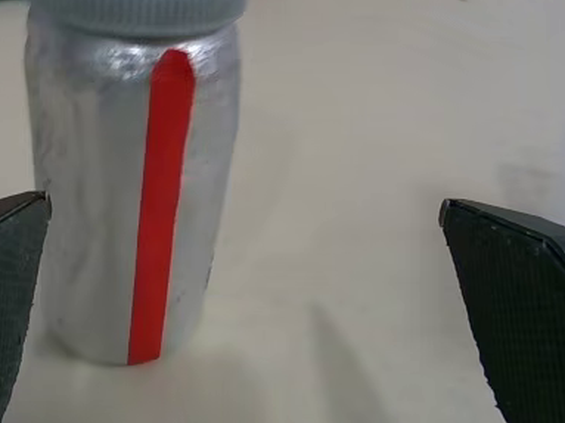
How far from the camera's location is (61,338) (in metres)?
0.17

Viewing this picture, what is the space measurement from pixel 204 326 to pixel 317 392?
41 mm

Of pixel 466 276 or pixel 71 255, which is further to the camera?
pixel 71 255

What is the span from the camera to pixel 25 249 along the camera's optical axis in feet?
0.28

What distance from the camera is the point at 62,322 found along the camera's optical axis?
0.16 metres

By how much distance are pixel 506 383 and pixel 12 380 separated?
7.1 cm

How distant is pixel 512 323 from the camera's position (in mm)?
86

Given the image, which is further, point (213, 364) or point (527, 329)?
point (213, 364)

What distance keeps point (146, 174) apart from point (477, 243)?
0.225ft

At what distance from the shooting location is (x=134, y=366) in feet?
0.56

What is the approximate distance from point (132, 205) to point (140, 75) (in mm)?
32

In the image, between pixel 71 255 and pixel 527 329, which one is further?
pixel 71 255

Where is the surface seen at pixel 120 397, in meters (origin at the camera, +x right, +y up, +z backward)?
(-0.046, -0.053, -0.164)

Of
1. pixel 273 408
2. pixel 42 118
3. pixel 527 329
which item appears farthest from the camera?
pixel 273 408

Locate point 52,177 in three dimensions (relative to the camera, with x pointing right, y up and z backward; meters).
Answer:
(-0.054, 0.008, -0.130)

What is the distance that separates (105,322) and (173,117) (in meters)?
0.06

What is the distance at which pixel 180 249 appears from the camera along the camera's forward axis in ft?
0.47

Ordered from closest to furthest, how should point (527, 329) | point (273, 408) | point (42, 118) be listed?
point (527, 329), point (42, 118), point (273, 408)

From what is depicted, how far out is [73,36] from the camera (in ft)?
0.36

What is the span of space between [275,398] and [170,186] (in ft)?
0.26

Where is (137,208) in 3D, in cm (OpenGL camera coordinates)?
(-3.3, 0.1, -13.1)

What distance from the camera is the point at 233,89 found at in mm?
132

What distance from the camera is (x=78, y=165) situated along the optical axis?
0.12 meters
